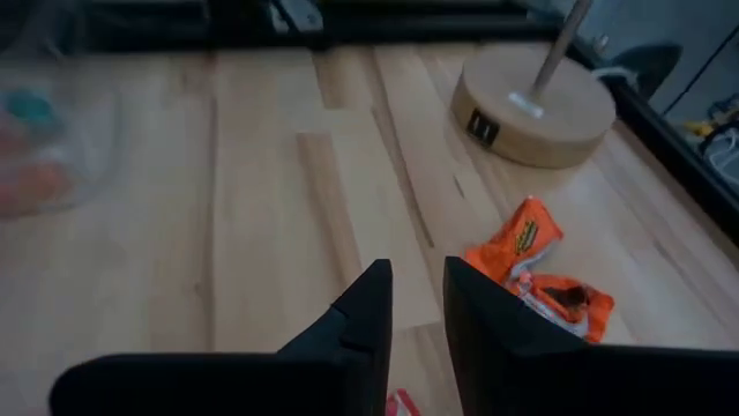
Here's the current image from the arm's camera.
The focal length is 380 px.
Q: Estimate depth: the surface at 146,34.
[A] 0.742 m
[B] 0.352 m
[C] 0.511 m
A: [B] 0.352 m
Q: Distance from camera to the surface at 422,191 minus distance to the surface at 380,317: what is it?
[A] 0.346 m
[B] 0.218 m
A: [B] 0.218 m
Q: Measure how far the surface at 522,133 and the surface at 52,203 are from each other.
[A] 0.344 m
[B] 0.650 m
[C] 1.228 m
A: [A] 0.344 m
Q: From the camera, how far is the surface at 52,203?
[A] 0.151 m
[B] 0.091 m
[C] 0.250 m
A: [C] 0.250 m
Q: Quick one: depth of the surface at 258,149?
[A] 0.300 m
[B] 0.154 m
[C] 0.584 m
A: [A] 0.300 m
Q: How far away from the viewer does the surface at 331,148 sit?
[A] 0.308 m
[B] 1.497 m
[C] 0.884 m
[D] 0.522 m
A: [A] 0.308 m
Q: Q: distance between the surface at 258,149 and the surface at 422,191?
[A] 0.135 m
[B] 0.212 m
A: [A] 0.135 m
Q: I'd like to know the distance between the surface at 380,317 and the surface at 331,148.
[A] 0.137 m
[B] 0.249 m
A: [B] 0.249 m
